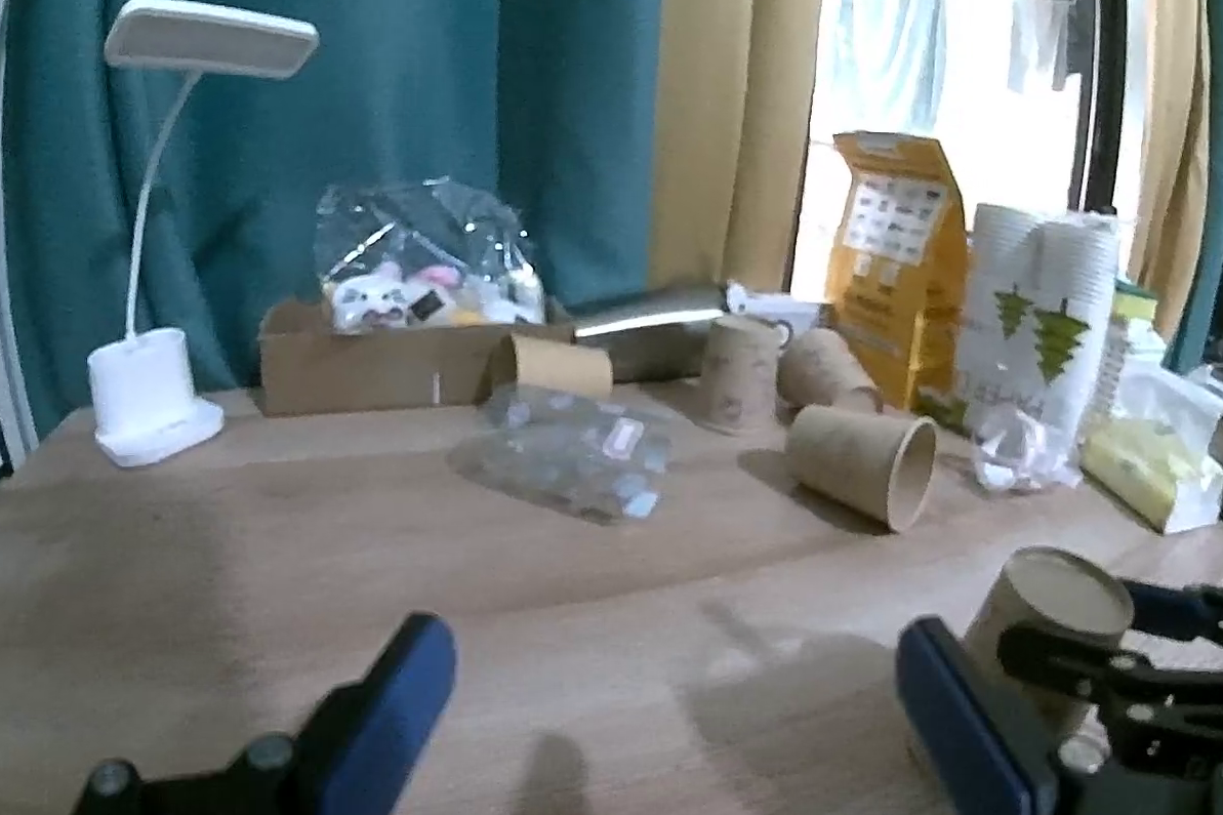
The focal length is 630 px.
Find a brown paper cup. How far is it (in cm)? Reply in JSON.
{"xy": [871, 464], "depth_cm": 34.9}
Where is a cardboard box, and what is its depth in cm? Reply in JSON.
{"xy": [314, 367], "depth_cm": 42.5}
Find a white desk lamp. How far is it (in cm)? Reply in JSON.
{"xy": [149, 409], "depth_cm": 35.1}
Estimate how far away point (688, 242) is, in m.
0.589
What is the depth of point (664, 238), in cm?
57.6
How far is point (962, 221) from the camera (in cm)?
51.2
